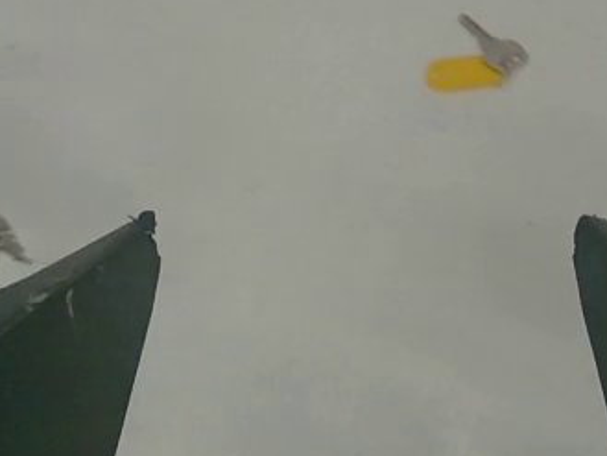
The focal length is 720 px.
Q: If a printed copy of the photo were rotated by 180 degrees twice, where would the key at 506,56 be, left or right?
A: right
Q: From the camera's point of view, which way should the gripper move to get away from the key at 506,56, right or left?
A: left
